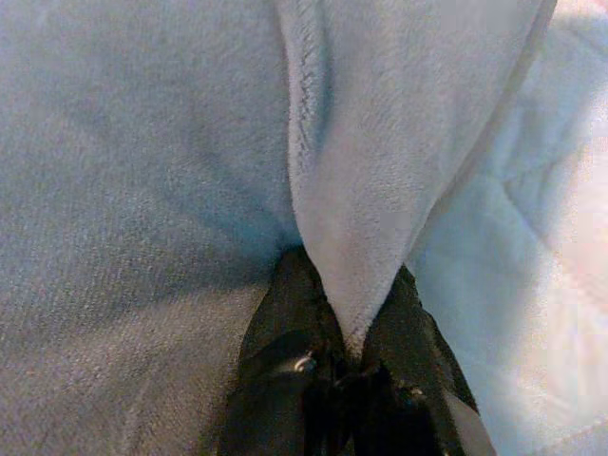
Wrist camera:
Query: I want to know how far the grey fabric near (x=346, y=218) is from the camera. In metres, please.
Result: 0.069 metres
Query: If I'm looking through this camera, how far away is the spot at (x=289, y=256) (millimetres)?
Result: 82 millimetres
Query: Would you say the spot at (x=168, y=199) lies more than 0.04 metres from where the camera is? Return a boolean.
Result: true
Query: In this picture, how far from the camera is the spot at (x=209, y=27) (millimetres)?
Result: 66 millimetres
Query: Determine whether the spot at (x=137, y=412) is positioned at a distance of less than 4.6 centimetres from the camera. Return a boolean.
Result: false
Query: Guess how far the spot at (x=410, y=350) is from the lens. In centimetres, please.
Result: 6.1 centimetres
